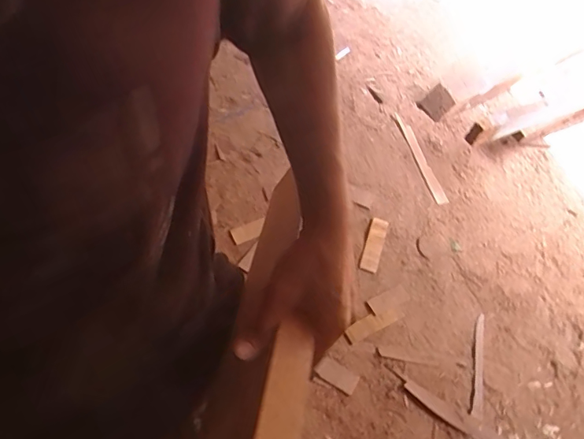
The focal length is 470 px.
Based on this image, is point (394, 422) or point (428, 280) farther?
point (428, 280)

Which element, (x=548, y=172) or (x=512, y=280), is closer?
(x=512, y=280)

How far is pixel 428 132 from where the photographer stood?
5.498 ft

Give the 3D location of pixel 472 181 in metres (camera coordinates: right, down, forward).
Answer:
(0.644, -0.134, 1.615)

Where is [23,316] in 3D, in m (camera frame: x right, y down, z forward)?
(-0.131, 0.048, 0.246)

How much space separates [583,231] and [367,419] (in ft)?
3.093

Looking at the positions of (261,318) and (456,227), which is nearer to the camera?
(261,318)

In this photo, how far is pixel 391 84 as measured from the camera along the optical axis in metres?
1.775

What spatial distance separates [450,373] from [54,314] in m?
1.233

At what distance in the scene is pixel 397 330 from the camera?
135.1cm

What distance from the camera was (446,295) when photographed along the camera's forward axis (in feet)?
4.647

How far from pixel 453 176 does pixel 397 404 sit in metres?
0.806

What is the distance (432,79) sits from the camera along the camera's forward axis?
1.767m

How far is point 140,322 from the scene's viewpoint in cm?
31.2

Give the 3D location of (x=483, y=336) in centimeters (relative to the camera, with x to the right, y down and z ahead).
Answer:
(57.3, 34.9, 134.1)

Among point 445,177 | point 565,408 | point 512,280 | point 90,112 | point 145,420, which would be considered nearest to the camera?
point 90,112

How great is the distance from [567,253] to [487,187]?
34.3 cm

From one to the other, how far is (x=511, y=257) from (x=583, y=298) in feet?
0.802

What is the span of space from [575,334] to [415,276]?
0.499 m

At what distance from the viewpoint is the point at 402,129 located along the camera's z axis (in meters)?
1.692

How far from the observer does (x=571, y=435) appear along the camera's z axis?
3.884 ft

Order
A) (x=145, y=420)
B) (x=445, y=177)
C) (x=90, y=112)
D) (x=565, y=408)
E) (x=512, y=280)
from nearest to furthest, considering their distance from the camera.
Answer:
(x=90, y=112), (x=145, y=420), (x=565, y=408), (x=512, y=280), (x=445, y=177)

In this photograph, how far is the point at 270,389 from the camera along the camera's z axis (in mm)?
349
